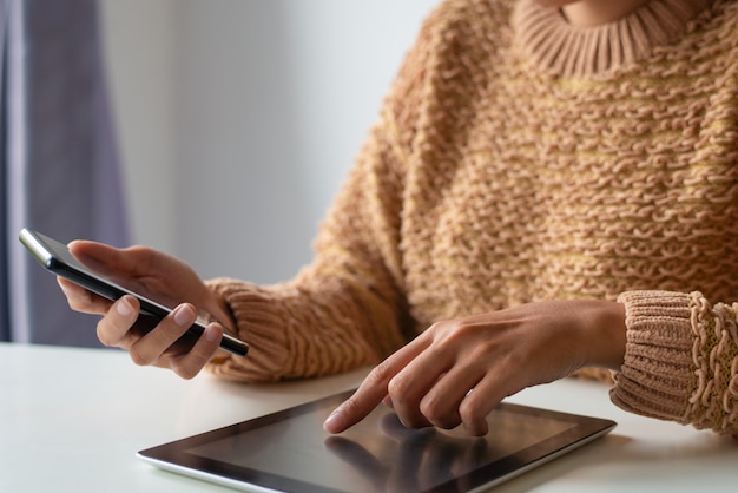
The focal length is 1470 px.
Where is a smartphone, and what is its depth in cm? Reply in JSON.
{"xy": [111, 289], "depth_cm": 90.1}
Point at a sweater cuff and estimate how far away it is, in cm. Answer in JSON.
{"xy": [657, 355], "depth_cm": 89.3}
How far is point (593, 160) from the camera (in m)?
1.127
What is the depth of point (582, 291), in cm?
111.0
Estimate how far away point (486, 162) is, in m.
1.200
